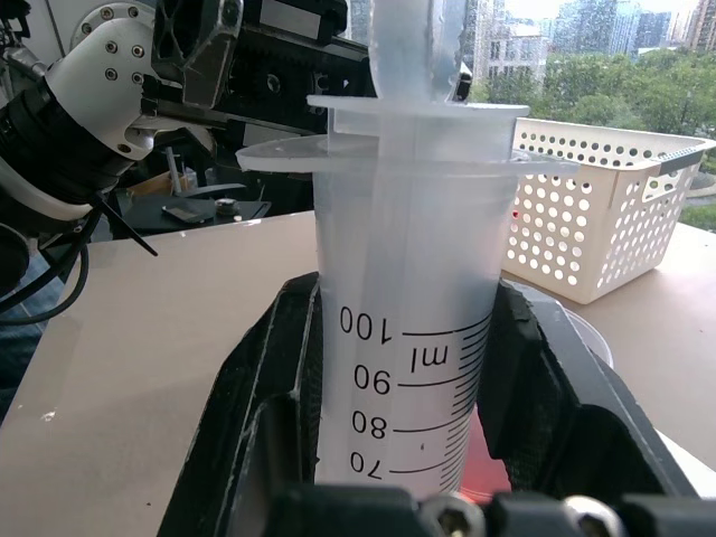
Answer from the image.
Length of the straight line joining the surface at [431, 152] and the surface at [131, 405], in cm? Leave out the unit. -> 31.6
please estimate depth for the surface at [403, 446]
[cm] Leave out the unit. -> 8.7
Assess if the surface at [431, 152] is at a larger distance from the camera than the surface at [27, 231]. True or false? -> False
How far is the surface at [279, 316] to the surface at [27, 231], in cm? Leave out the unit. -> 23.0
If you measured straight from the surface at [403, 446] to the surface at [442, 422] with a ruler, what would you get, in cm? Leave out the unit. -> 0.9
